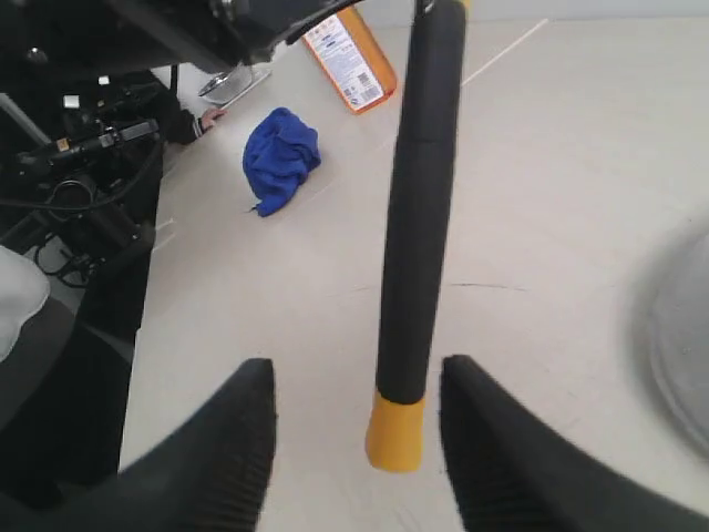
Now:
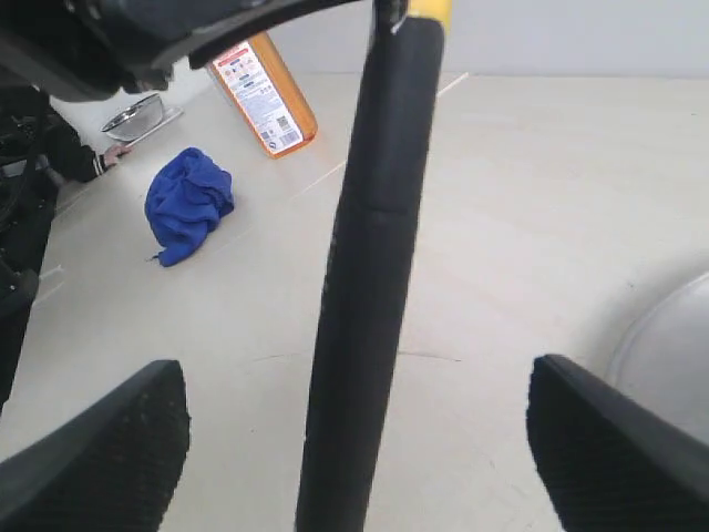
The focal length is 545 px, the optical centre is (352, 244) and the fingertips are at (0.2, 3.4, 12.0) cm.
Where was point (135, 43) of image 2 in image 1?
[255, 35]
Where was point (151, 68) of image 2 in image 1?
[263, 50]
